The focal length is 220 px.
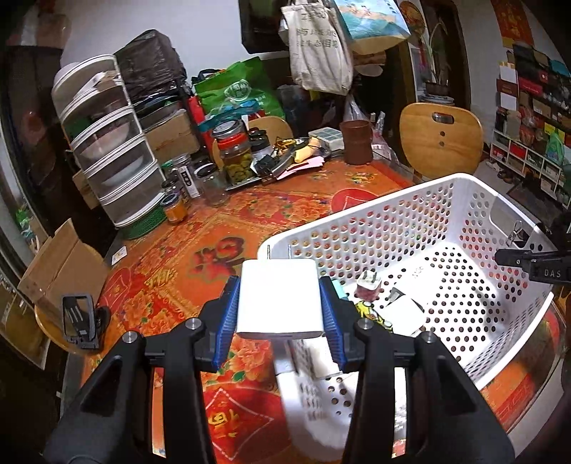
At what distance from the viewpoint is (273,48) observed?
29.48 inches

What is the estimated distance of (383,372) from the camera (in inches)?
1.92

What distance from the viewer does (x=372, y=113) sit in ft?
2.599

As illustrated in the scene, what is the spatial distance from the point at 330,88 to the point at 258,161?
44.2cm

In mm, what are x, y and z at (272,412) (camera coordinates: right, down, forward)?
(-8, 220, 186)

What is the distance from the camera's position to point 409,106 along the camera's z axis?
764mm

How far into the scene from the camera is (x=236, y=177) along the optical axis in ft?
2.092

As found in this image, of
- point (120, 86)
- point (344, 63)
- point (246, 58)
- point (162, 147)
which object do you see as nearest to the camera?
point (120, 86)

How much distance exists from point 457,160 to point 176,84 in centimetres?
134.5

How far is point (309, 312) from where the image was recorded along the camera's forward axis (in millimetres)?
97

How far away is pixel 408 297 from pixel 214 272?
337 mm

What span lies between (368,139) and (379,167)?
86 mm

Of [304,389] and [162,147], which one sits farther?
[162,147]

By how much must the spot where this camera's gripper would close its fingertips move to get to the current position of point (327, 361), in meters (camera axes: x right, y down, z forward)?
(0.053, 0.114, 0.071)

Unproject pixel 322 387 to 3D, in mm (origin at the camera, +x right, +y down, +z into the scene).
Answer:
(48, 179, 188)

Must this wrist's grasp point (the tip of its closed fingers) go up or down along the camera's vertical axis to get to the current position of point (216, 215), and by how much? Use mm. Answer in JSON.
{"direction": "up", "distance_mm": 58}

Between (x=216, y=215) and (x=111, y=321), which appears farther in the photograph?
(x=216, y=215)

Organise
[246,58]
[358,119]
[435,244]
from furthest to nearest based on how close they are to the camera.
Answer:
[246,58], [358,119], [435,244]

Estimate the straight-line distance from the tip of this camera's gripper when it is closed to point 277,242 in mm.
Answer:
98

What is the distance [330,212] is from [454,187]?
26.2cm

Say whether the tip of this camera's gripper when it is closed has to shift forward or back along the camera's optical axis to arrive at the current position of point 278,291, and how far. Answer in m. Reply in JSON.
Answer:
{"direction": "back", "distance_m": 0.026}

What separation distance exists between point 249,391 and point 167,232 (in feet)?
1.617

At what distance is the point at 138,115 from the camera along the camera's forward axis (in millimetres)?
772

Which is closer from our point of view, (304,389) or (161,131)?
(304,389)

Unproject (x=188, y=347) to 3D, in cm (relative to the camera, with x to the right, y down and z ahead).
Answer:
(-3.1, 4.2, 6.1)

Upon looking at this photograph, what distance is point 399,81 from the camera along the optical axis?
1.528 metres

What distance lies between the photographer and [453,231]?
269 millimetres
